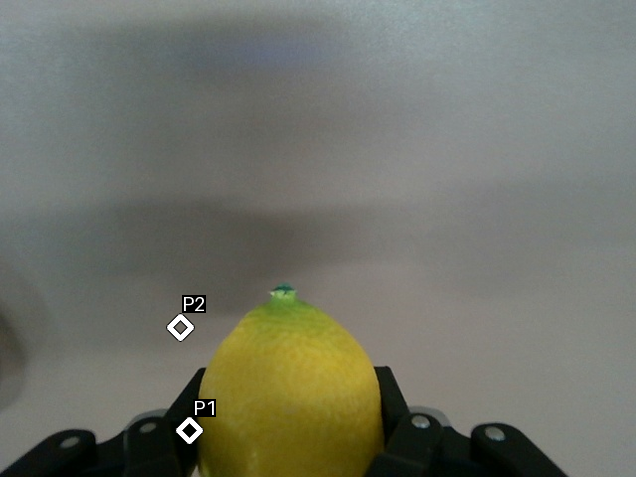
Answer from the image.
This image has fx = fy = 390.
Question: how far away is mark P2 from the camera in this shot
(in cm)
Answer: roughly 30.2cm

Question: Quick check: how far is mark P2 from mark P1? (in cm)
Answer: roughly 19.1cm

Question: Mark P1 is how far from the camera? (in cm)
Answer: roughly 12.3cm

